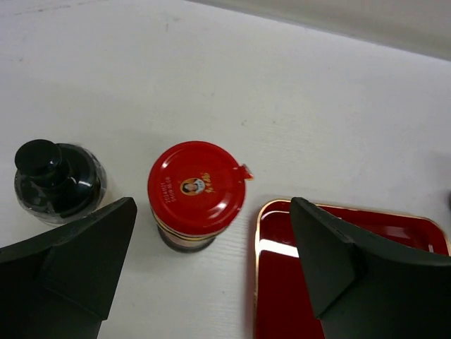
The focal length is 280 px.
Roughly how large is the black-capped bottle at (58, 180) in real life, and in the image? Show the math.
True size ~ 5.8 cm
Edge pixels: (52, 223), (65, 143)
Apparent size = sqrt((65 - 52)**2 + (223 - 143)**2) = 81 px
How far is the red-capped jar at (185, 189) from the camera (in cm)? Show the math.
True size ~ 6.2 cm
Edge pixels: (153, 165), (230, 223)
Apparent size = sqrt((230 - 153)**2 + (223 - 165)**2) = 96 px
Distance = focal length * true size / apparent size = 280 * 6.2 / 96 = 18.1 cm
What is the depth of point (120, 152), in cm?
32.3
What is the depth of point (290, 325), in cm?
28.1
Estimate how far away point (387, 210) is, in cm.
35.0
